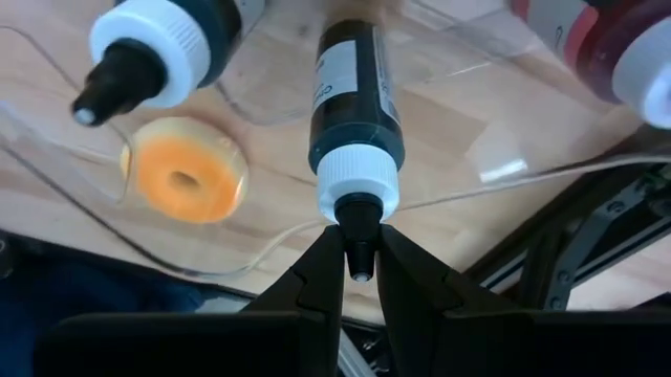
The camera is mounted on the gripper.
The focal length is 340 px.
What's the range from the camera to the spot at (265, 20)? In cm, please. Number only.
Answer: 17.6
What's the distance between the spot at (558, 198) and the spot at (490, 75)? In cm, please. Number only.
Answer: 11.9
What's the straight distance from the spot at (544, 129) over to the spot at (359, 58)? In cm, please. Number only.
Answer: 14.2
How far off is the spot at (490, 75) from whoever took this picture? In cm, please. Number only.
Answer: 19.0
